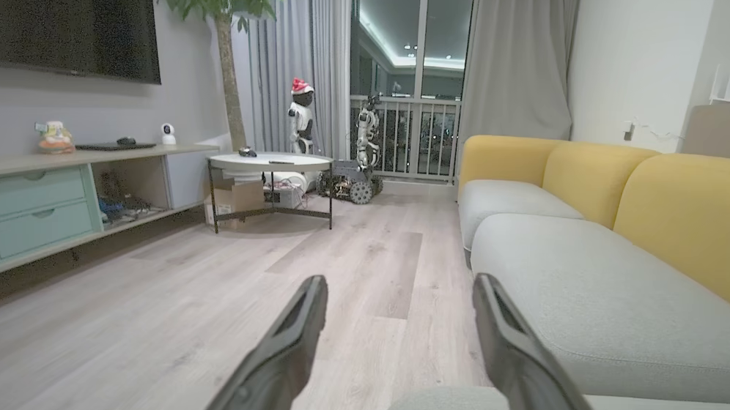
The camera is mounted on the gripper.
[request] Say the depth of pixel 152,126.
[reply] Roughly 2520 mm.
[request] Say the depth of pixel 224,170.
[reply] Roughly 2368 mm.
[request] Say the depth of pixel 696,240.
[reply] Roughly 996 mm.
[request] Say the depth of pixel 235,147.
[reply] Roughly 3079 mm.
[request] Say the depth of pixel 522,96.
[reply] Roughly 3273 mm.
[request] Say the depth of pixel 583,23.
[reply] Roughly 3025 mm.
